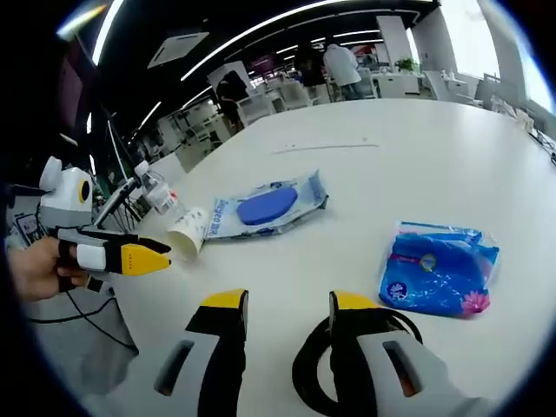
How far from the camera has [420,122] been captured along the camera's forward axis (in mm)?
395

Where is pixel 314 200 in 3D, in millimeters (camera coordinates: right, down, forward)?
(41, -16, 262)

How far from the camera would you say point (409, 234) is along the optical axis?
0.461ft

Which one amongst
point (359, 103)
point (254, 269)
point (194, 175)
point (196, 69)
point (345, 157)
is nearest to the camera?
point (254, 269)

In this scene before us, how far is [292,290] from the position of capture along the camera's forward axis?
188mm

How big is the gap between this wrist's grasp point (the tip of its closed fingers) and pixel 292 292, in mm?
67

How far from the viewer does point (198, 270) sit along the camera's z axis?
0.255 m

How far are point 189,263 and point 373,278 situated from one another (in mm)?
279

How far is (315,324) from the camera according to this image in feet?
0.494

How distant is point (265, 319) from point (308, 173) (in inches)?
10.09

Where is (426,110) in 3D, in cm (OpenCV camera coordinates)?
(52.8, -38.1, 46.1)

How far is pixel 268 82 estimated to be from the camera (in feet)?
9.296

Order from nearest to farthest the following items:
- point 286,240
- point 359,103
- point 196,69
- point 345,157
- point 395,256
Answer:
point 395,256 < point 286,240 < point 345,157 < point 359,103 < point 196,69

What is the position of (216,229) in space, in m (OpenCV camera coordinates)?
(-0.118, 0.031, 0.296)

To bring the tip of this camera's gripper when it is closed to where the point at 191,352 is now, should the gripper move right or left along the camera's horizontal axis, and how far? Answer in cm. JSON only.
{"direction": "left", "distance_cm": 4.5}

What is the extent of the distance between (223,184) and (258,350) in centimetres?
40.5

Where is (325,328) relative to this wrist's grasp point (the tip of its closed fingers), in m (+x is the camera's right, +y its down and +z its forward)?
(0.024, 0.050, 0.010)

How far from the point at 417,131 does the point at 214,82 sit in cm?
580.2

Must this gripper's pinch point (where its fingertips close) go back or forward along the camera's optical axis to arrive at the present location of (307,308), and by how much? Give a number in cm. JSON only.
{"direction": "forward", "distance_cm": 3.9}

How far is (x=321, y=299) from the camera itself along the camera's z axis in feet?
0.554

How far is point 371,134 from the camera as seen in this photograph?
412 mm

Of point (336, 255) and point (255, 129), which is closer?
point (336, 255)

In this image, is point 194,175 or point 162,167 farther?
point 162,167

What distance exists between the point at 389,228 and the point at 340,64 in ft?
8.592

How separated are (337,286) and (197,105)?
236.24 inches

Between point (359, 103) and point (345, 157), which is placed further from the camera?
point (359, 103)

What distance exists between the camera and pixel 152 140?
4201mm
